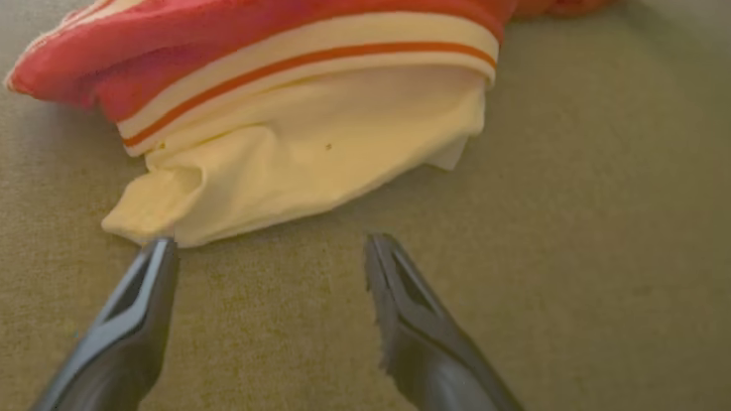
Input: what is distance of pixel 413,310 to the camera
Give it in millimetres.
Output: 86 millimetres
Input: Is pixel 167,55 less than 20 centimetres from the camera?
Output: Yes
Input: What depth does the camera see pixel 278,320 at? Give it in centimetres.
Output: 15.0 centimetres
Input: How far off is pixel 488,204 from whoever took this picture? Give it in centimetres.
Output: 19.9 centimetres
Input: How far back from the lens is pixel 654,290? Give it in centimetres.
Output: 20.1 centimetres
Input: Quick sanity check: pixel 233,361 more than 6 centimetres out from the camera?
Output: Yes
